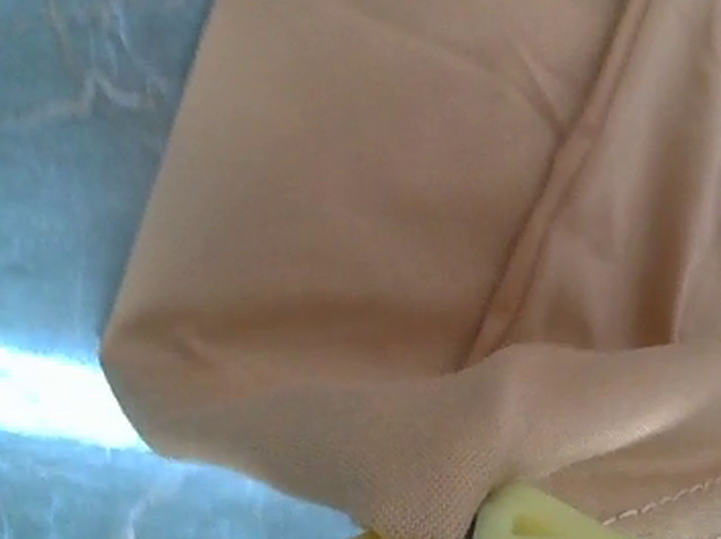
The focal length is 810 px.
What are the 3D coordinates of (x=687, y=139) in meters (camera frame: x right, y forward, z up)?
(0.097, 0.228, 0.038)

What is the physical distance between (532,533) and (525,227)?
0.144 m

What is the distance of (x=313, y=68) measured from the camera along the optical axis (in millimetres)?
186

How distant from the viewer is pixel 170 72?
178 millimetres

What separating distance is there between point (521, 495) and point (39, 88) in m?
0.132

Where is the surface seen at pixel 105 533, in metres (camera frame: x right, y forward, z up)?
(-0.064, 0.215, -0.067)

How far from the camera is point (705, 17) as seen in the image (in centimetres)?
21.5

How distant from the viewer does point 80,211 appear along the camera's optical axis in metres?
0.183

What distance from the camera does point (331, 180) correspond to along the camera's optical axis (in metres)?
0.197

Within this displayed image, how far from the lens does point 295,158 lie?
0.192 metres

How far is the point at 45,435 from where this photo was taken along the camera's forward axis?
0.200 metres

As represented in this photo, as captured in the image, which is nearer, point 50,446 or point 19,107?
point 19,107

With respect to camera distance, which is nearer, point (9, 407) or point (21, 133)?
point (21, 133)

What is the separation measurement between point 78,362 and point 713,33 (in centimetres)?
19.0

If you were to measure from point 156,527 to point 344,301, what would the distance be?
7.7 centimetres

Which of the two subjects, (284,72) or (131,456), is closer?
(284,72)

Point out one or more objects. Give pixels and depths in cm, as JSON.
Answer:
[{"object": "t-shirt", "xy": [485, 113], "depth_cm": 20.4}]

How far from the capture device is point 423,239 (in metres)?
0.210
